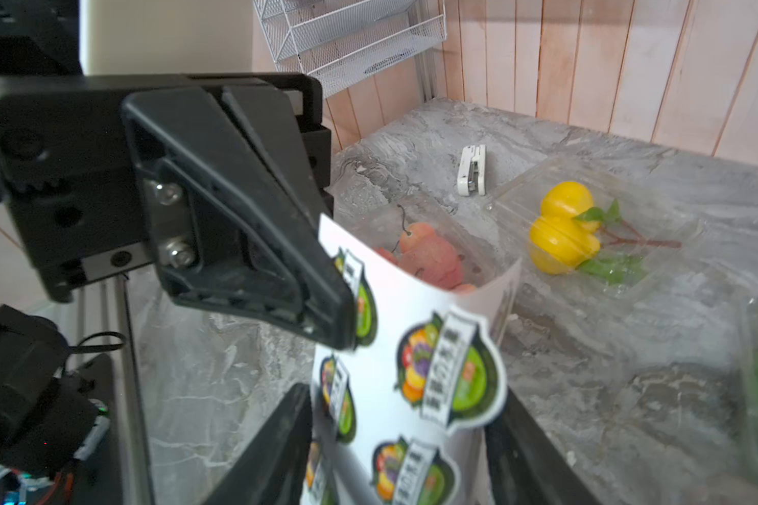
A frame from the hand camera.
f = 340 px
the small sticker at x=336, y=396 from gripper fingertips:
2 centimetres.
